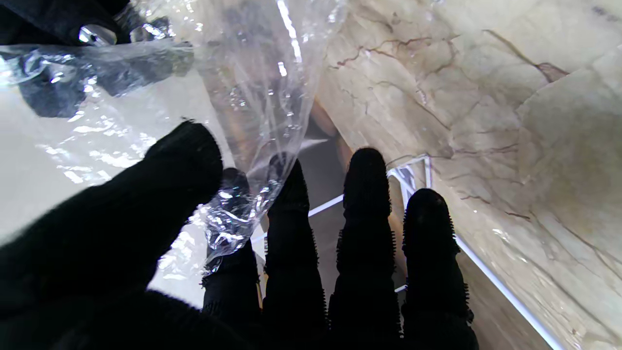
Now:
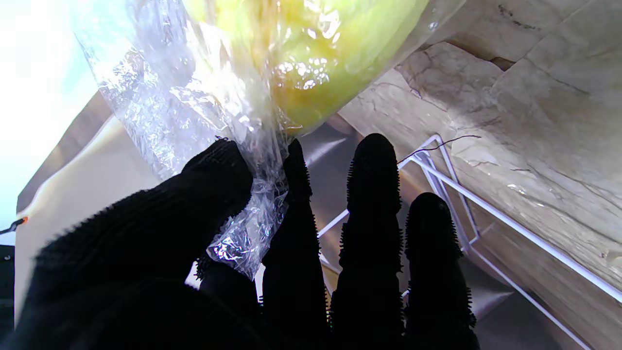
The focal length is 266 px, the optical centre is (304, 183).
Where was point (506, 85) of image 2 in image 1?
[544, 103]
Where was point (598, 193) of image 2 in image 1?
[609, 265]
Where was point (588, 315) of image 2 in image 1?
out of view
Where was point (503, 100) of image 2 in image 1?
[532, 123]
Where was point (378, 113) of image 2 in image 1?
[369, 117]
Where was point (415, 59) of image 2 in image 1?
[433, 50]
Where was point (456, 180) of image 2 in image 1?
hidden
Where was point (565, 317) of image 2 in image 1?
out of view
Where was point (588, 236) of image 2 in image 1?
[566, 307]
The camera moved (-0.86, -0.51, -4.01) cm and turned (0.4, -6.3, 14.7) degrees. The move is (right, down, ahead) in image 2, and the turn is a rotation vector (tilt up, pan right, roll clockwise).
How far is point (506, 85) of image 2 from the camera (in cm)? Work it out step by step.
Same point in image 1: (544, 103)
Lens distortion: small
Without the rotation = (544, 103) rotated by (-0.4, 6.3, -14.7) degrees = (569, 28)
Shift in x = 569 - 506 = 63 px
Pixels from centre = 569 - 304 = 265 px
Depth = (focal length × move right - pixels from centre × move ahead) / shift = (266 × (-0.86) - 265 × (-4.01)) / 63 = (-228.76 - (-1062.65)) / 63 = 833.89 / 63 = 13.2 cm
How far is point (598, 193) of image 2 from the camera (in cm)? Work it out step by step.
Same point in image 1: (609, 265)
Lens distortion: too large to triangulate
Depth ≈ 13.0 cm
